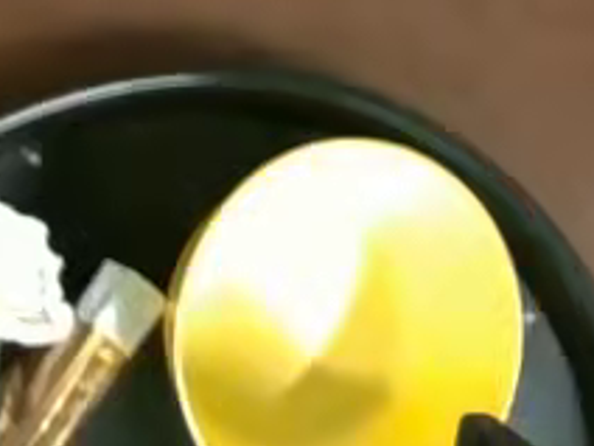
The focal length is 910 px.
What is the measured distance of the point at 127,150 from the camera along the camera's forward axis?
30.2 cm

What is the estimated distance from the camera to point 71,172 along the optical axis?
0.294 metres

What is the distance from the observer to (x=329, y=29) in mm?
342

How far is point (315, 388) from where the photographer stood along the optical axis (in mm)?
329

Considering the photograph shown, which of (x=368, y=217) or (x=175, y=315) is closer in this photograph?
(x=175, y=315)

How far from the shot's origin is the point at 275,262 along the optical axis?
31.8cm

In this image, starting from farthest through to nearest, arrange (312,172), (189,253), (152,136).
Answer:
(152,136) → (312,172) → (189,253)

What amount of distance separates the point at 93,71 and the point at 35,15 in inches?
1.07

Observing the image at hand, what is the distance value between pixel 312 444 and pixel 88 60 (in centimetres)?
15.2

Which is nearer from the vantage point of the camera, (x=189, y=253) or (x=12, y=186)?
(x=189, y=253)

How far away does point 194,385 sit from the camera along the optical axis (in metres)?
0.302

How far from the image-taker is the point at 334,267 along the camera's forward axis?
1.078 ft

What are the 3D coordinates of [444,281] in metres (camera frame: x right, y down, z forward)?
(0.049, 0.019, 0.322)

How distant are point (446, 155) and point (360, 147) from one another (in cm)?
6.5

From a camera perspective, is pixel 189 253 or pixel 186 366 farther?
pixel 186 366

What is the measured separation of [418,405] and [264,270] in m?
0.069

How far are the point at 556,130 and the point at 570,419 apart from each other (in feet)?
0.377

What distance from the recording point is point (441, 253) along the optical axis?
1.040 ft

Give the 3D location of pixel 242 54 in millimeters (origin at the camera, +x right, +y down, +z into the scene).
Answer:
(-20, -61, 326)

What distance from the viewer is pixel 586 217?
1.289 feet

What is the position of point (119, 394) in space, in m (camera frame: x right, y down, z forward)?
(-0.060, 0.057, 0.303)

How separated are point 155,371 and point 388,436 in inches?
3.24

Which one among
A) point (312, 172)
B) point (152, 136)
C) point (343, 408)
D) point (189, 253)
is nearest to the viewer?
point (189, 253)
